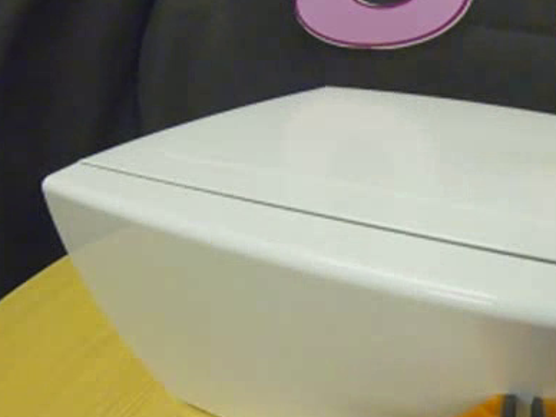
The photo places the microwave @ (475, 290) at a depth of 10.3 centimeters.
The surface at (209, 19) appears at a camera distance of 67.9 centimeters.
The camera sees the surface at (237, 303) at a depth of 15.7 centimeters.
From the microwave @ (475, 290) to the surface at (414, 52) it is 45.2 centimeters.
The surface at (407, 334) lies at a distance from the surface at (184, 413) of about 24.2 centimeters.
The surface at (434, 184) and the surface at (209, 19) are 63.5 centimeters apart.
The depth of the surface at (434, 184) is 16.5 centimeters.
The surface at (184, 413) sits 29.8 centimeters from the camera.
